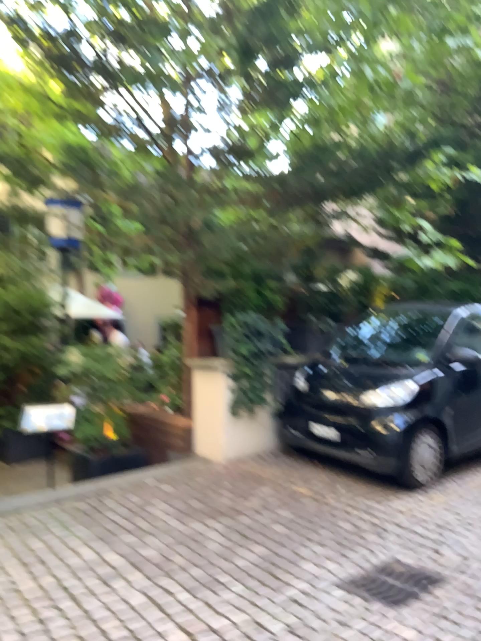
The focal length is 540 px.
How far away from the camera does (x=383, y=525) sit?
3.63 metres

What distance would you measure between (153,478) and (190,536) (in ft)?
2.86

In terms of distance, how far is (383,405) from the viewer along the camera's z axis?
4363mm

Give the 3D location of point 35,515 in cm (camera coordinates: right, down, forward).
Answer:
(-142, 141, 376)

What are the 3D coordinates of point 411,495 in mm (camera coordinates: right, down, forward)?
(1302, 1386, 4102)

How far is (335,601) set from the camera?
2.69 metres

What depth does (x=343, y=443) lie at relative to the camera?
4.49 metres

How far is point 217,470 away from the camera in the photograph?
4465 mm

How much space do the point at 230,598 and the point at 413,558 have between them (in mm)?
1185

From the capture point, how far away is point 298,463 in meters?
4.75

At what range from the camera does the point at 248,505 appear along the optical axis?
155 inches

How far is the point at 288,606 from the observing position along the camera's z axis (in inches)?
104

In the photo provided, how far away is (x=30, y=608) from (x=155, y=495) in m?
1.53

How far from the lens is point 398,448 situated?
4215 millimetres

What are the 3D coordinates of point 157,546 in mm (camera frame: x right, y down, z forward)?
(-501, 1426, 3312)
